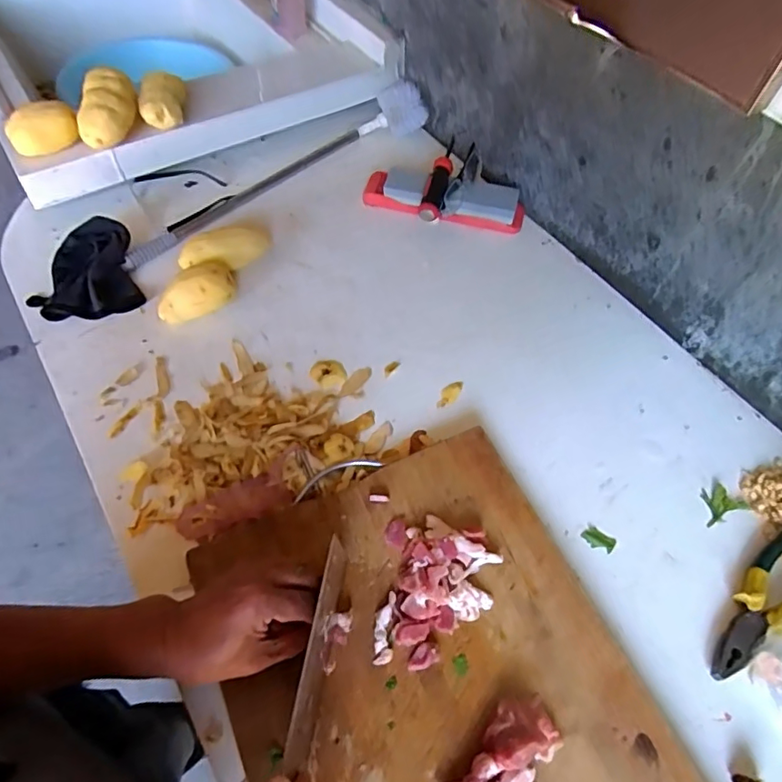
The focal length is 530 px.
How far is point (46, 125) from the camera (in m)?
0.677
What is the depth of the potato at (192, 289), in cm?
67.5
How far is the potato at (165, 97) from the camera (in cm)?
75.6
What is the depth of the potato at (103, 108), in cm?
72.2
